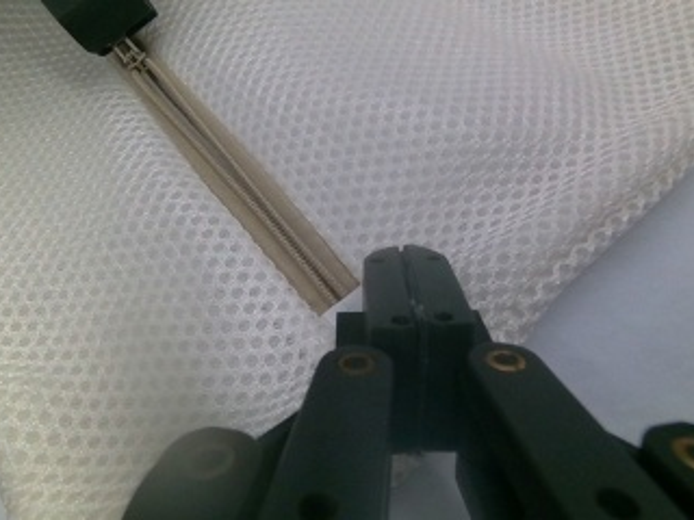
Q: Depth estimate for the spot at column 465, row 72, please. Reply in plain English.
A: It's 12.3 cm away.
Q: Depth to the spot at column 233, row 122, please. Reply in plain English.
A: It's roughly 12.8 cm from the lens.
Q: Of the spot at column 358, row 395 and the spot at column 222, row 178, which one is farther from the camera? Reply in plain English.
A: The spot at column 222, row 178, by depth.
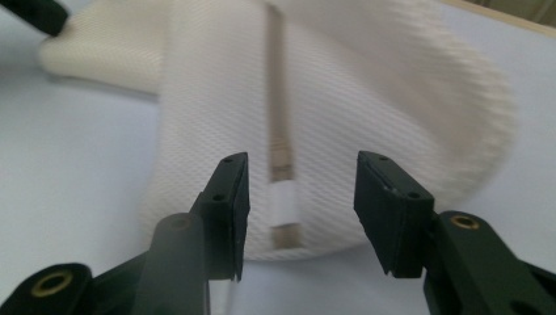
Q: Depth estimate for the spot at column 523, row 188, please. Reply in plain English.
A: It's 17.1 cm away.
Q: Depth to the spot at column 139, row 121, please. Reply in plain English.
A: It's roughly 21.7 cm from the lens.
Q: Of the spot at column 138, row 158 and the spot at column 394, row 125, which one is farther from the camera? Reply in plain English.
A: The spot at column 138, row 158, by depth.
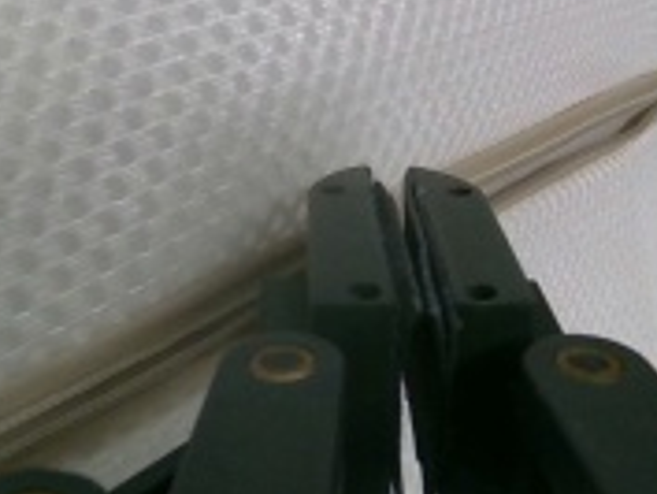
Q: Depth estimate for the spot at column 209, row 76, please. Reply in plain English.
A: It's 12.6 cm away.
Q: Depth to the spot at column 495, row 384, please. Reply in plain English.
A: It's roughly 7.9 cm from the lens.
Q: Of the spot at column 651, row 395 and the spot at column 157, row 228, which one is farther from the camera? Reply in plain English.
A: The spot at column 157, row 228, by depth.
